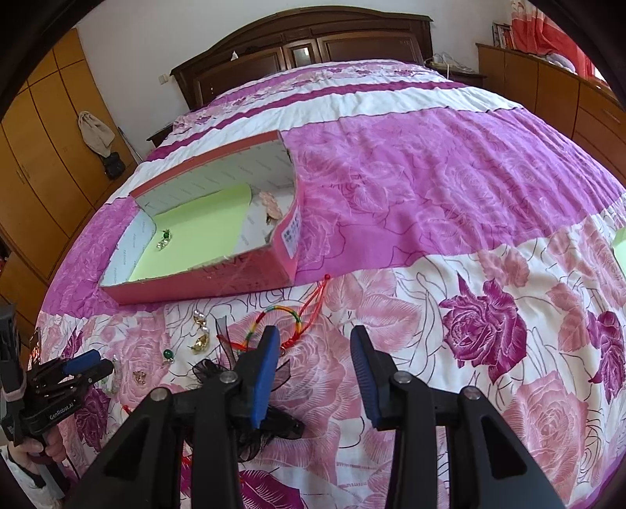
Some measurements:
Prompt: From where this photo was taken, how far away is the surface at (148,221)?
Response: about 333 mm

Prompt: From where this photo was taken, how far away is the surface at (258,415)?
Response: about 67 mm

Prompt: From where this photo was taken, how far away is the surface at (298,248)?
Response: about 219 mm

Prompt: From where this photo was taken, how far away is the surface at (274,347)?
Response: about 105 mm

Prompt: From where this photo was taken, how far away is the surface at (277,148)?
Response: about 250 mm

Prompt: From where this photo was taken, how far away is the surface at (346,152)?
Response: about 318 mm

